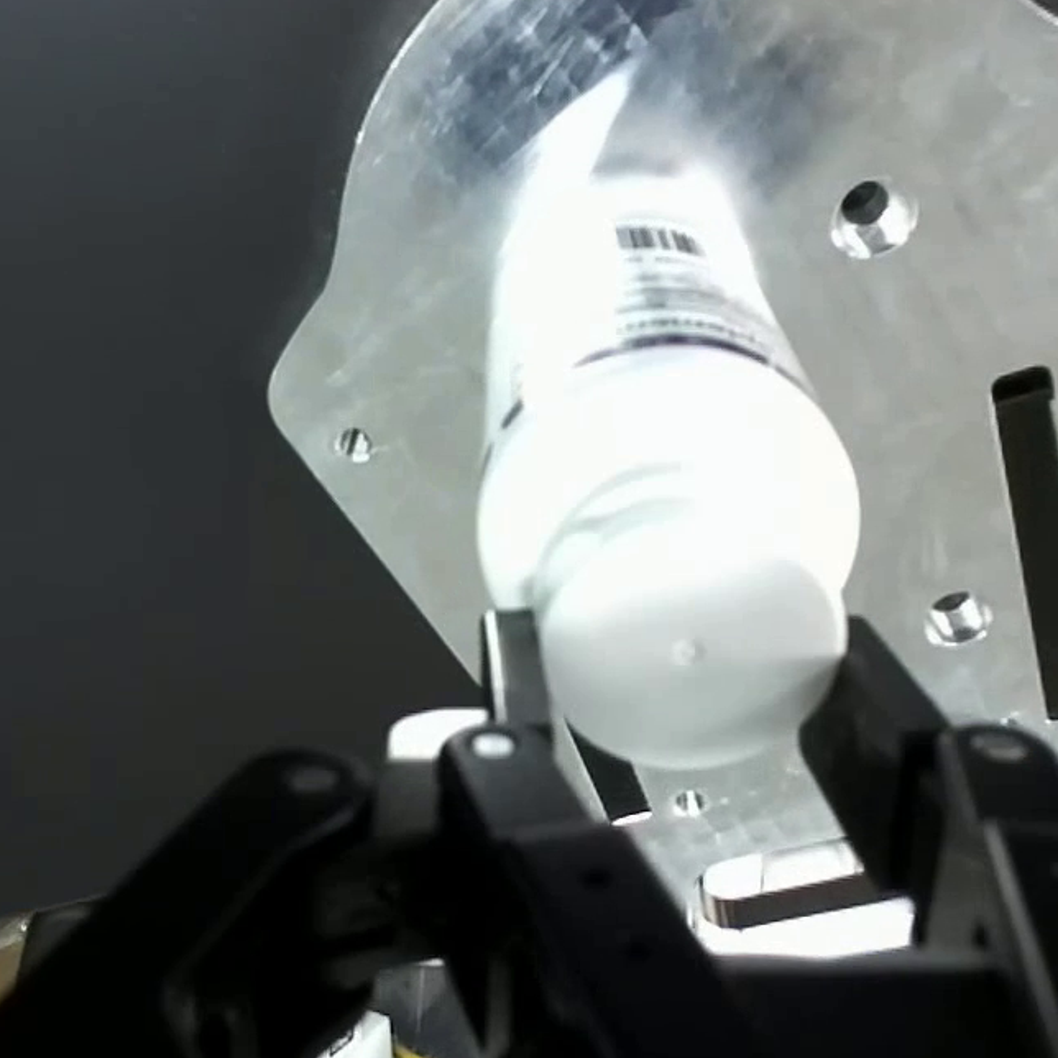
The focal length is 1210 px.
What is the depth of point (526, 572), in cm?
16.7
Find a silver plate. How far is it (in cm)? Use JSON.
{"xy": [833, 73], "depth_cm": 21.9}
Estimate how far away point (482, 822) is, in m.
0.110
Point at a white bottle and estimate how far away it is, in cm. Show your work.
Position in the image: (666, 487)
Endpoints: (485, 471), (853, 471)
Span in pixels = 853 - 485 = 368 px
Actual span ≈ 5.1 cm
Distance from the camera = focal length × actual span / span in pixels = 1210 × 5.1 / 368 = 16.8 cm
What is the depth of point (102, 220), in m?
0.261
